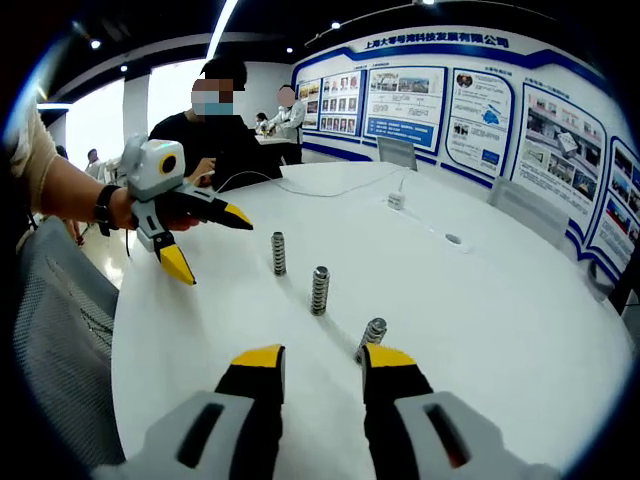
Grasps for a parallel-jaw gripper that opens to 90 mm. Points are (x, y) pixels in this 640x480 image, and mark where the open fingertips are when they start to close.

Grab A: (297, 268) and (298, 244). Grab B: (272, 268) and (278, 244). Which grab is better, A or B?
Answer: B

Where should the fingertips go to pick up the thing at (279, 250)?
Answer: [[258, 256], [298, 256]]

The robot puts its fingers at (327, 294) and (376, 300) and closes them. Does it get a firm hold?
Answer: No

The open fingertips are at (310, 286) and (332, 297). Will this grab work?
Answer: Yes

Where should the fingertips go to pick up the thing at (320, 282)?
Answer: [[290, 294], [348, 292]]

